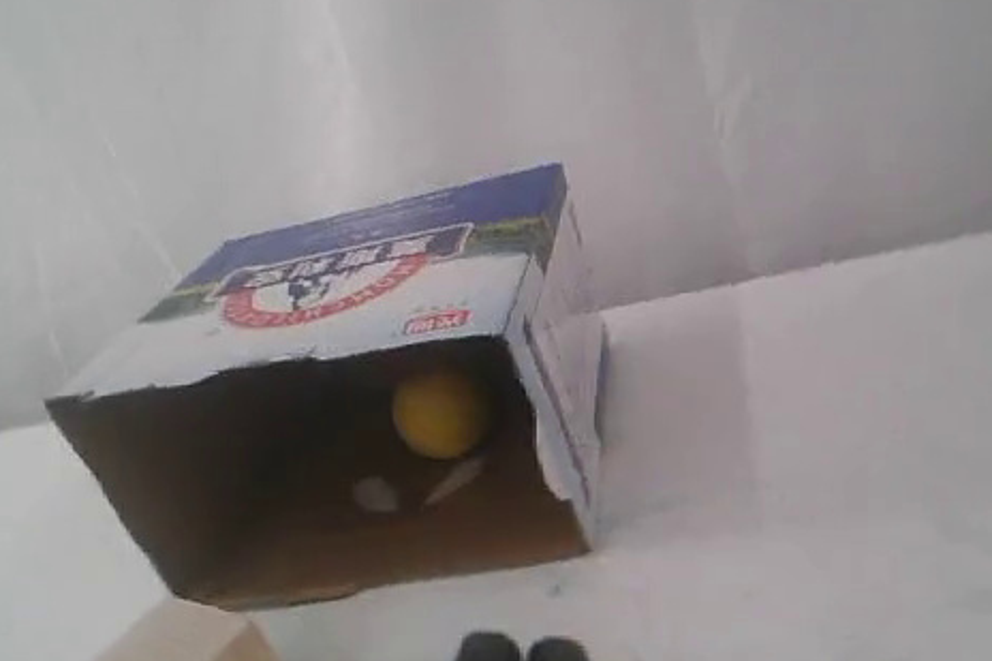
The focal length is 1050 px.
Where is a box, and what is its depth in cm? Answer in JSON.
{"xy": [229, 426], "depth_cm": 66.1}
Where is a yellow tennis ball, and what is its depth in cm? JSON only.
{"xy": [437, 405], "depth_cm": 62.4}
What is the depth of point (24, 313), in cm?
90.6
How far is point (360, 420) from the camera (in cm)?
73.9
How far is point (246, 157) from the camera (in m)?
0.802
